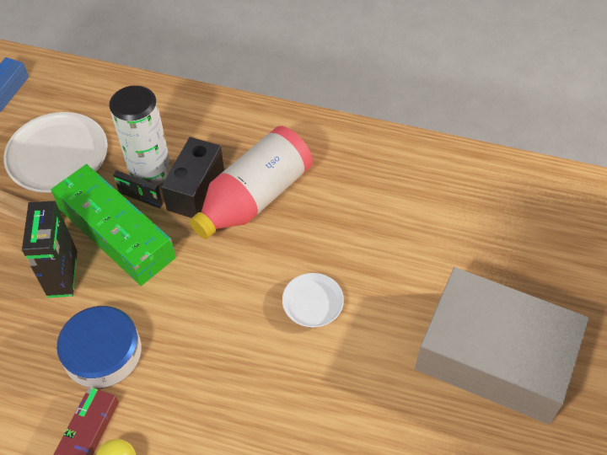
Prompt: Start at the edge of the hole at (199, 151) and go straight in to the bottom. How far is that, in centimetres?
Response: About 1.7 centimetres.

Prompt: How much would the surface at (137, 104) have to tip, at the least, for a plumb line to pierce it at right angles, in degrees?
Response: About 0°.

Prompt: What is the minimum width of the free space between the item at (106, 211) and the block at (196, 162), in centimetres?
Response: About 3.7 centimetres.

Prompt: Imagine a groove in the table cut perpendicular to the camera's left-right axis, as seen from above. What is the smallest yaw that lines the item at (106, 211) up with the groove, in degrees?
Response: About 45°.

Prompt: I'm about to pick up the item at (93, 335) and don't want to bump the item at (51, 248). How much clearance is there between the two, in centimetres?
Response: About 4.1 centimetres.

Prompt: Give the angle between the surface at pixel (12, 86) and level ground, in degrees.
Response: About 90°.

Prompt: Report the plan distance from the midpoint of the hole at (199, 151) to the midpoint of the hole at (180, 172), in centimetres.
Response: About 3.8 centimetres.

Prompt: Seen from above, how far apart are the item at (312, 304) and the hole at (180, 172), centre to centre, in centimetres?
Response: About 21.7 centimetres.

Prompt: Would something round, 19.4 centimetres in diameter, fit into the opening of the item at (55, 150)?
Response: Nope.

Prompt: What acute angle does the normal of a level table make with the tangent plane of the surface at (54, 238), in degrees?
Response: About 1°.

